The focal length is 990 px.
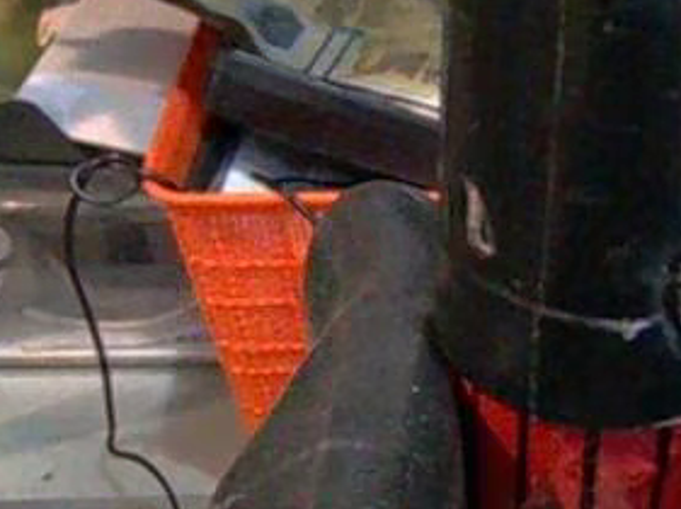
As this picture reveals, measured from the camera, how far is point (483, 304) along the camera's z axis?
0.207 feet

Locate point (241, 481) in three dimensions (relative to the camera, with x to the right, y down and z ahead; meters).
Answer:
(-0.006, 0.014, 0.064)

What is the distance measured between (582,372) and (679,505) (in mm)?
16

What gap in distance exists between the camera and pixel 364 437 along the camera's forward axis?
0.062 meters

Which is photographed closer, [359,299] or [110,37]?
[359,299]

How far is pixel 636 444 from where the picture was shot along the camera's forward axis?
6.4 centimetres

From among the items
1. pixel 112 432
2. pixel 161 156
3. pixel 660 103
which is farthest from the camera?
pixel 112 432

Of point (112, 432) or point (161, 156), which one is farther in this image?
point (112, 432)

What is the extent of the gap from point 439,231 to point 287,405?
15 mm

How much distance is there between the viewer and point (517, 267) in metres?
0.060

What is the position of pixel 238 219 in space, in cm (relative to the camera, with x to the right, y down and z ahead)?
(-3.5, -1.3, 36.1)

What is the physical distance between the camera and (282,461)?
6.3 cm

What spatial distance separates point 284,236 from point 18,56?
14.22 inches

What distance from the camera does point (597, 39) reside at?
52 millimetres

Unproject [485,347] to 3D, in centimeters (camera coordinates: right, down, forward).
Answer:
(1.0, 0.6, 6.4)

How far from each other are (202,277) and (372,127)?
8.9 cm

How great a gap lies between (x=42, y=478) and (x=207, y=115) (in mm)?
247

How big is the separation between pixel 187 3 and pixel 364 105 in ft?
0.265

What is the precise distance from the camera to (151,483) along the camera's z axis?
549 millimetres

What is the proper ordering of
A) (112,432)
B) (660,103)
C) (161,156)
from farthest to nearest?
1. (112,432)
2. (161,156)
3. (660,103)

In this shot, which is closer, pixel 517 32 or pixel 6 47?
pixel 517 32

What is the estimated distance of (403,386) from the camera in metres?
0.066

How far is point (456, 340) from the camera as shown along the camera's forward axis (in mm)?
67
